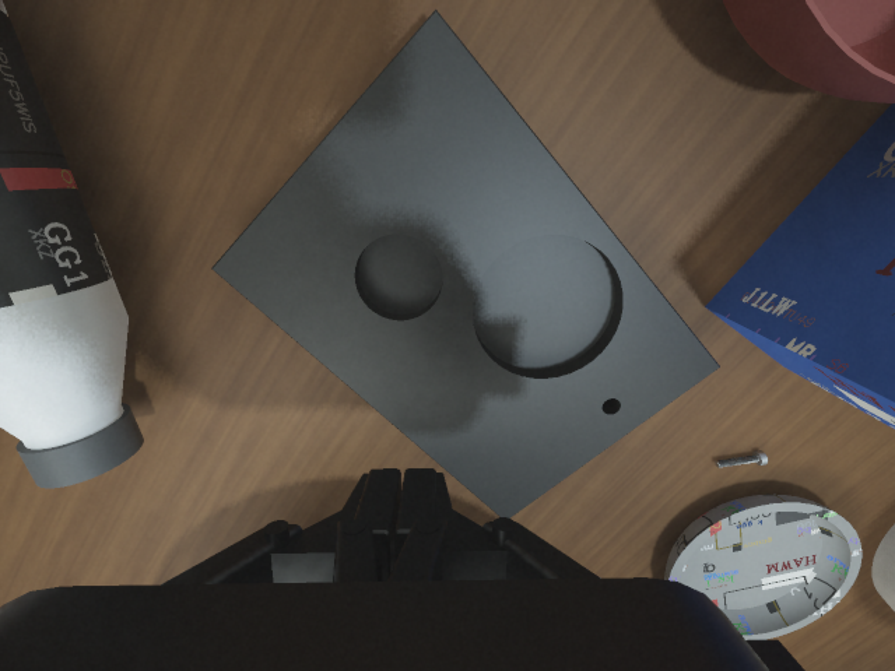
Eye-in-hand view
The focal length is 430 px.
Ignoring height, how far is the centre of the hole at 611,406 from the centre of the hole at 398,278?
approximately 9cm
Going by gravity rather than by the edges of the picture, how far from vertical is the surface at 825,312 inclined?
approximately 0 degrees
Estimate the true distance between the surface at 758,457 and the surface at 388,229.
approximately 17cm
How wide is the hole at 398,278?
approximately 3cm
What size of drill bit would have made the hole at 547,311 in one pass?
approximately 5cm
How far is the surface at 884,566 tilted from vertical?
approximately 7 degrees
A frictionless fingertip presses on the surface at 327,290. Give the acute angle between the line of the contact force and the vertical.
approximately 0 degrees
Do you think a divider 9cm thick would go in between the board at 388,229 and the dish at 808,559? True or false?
false
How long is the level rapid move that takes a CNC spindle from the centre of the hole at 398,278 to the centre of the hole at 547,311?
approximately 5cm
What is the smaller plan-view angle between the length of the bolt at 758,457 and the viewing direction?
approximately 81 degrees
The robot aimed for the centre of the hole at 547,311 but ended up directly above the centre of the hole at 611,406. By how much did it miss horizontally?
approximately 4cm
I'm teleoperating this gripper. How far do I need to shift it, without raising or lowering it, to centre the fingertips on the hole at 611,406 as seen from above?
approximately 7cm
